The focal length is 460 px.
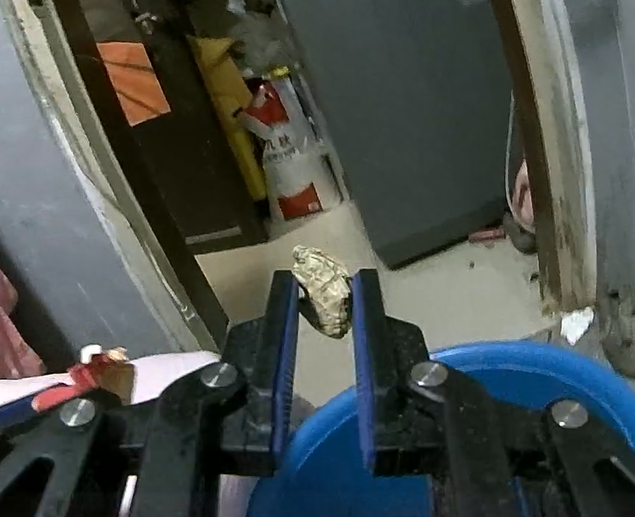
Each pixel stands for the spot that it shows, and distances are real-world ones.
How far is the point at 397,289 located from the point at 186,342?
1.763 feet

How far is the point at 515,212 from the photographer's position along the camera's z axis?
3.441 feet

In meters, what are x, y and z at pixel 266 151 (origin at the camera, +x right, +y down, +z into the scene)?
(-0.176, -0.366, 1.543)

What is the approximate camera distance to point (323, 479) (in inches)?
13.59

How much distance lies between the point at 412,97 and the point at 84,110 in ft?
2.20

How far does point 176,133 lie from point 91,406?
57.13 inches

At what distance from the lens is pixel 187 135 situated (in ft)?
4.60

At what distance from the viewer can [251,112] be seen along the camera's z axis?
1.49 m

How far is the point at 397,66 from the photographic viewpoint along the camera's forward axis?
0.90 meters

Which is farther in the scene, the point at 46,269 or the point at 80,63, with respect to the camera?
the point at 46,269

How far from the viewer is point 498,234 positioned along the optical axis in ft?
3.66

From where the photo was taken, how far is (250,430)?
76 mm

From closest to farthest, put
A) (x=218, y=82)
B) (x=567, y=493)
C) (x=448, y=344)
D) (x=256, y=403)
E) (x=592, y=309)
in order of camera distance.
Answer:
(x=567, y=493) → (x=256, y=403) → (x=592, y=309) → (x=448, y=344) → (x=218, y=82)

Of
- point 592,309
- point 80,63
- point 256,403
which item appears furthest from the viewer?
point 592,309

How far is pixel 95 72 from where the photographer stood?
25.46 inches

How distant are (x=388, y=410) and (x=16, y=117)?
0.72m

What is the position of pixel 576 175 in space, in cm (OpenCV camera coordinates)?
(42.0, -11.9, 65.1)

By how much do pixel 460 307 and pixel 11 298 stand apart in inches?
35.07

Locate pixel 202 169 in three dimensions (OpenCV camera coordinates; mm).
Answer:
(-381, -285, 1463)

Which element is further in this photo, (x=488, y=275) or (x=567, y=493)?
(x=488, y=275)

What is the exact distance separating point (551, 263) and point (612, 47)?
1.452 feet

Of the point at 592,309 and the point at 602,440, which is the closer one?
the point at 602,440

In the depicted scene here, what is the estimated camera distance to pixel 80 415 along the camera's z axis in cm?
7.2
